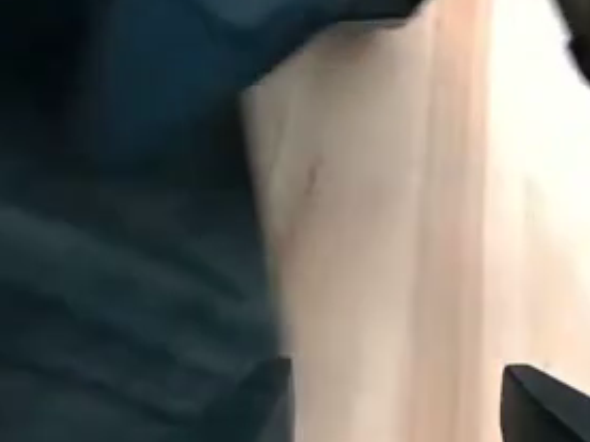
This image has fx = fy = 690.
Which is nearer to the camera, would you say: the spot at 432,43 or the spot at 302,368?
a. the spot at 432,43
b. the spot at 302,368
b.

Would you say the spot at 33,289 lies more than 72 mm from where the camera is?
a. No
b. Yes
b.

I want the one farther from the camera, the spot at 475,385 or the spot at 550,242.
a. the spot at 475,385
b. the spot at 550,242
b.

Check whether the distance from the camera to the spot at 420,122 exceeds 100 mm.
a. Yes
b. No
a.

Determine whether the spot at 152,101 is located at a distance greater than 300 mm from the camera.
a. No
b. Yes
a.

